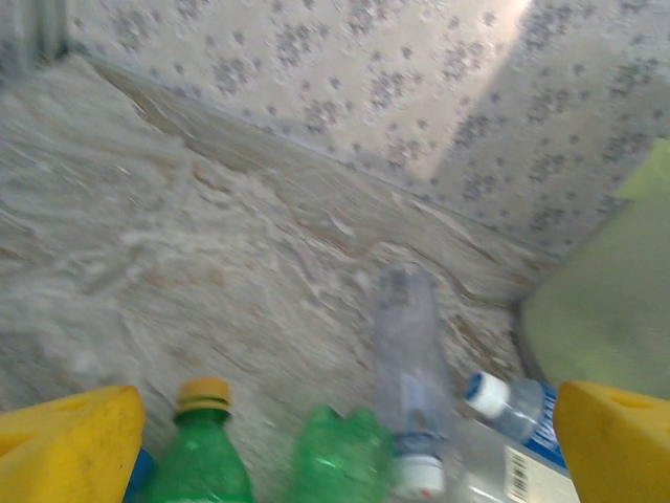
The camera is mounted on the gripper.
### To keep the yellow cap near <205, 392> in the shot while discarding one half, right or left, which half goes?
Right.

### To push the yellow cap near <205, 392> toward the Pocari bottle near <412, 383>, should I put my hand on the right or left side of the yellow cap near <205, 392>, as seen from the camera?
Left.

